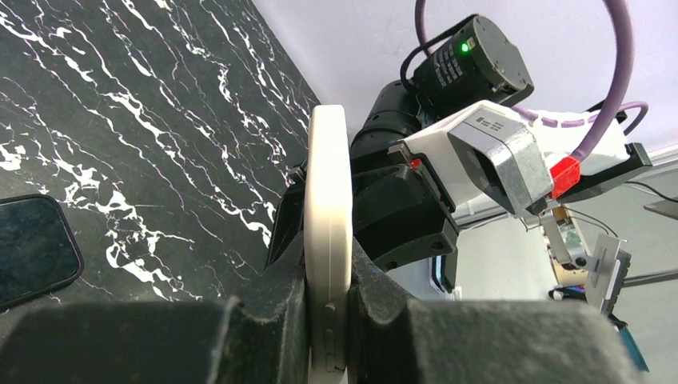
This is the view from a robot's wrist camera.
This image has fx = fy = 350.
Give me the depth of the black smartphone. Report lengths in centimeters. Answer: 25.8
